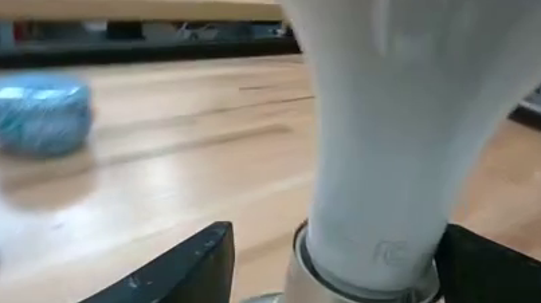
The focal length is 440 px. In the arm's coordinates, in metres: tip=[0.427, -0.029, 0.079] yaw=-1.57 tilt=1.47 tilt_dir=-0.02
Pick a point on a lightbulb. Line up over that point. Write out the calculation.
Lightbulb: pixel (416, 83)
Spot straight below the gripper: below the image
Gap right in the image ≈ 0.002 m
Gap up in the image ≈ -0.024 m, ignoring height (the point only appears above the landing spot because of the viewpoint)
Image right, in the arm's axes = (cos(yaw), sin(yaw)) = (cos(-1.57), sin(-1.57)) = (0.001, -1.000)
Image up, in the arm's axes = (-sin(yaw), cos(yaw)) = (1.000, 0.001)
Move = gap right × image right + gap up × image up = 0.002 × (0.001, -1.000) + (-0.024) × (1.000, 0.001) = (-0.024, -0.002) m
Goal = tip + move = (0.427, -0.029) + (-0.024, -0.002) = (0.403, -0.031) m
Length of the move = √((-0.024)² + (-0.002)²) = 0.024 m
Lined up already (within 0.02 m)? 0.024 ≥ 0.02, so no
